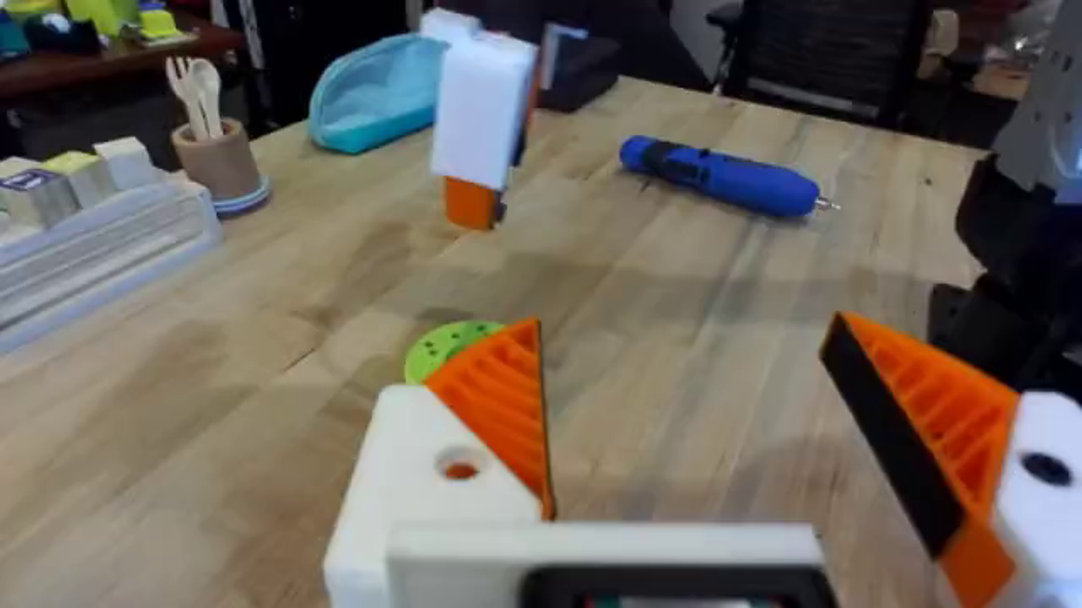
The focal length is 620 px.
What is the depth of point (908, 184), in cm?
68.9
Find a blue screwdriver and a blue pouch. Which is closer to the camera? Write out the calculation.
Blue screwdriver: pixel (719, 174), depth: about 61.2 cm
Blue pouch: pixel (376, 88), depth: about 68.6 cm
Depths: 61.2 < 68.6
Answer: blue screwdriver
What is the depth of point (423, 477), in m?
0.104
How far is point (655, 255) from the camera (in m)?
0.543
